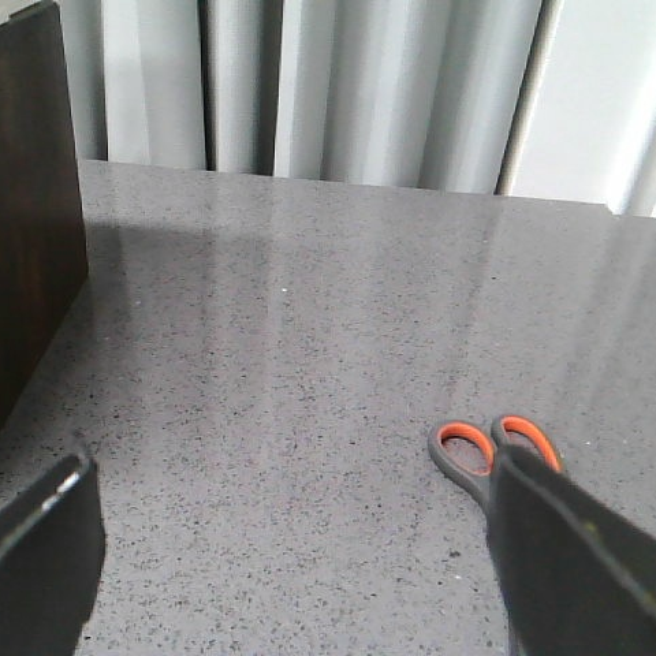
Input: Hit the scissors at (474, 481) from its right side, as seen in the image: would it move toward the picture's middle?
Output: yes
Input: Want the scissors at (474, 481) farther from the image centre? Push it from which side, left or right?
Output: left
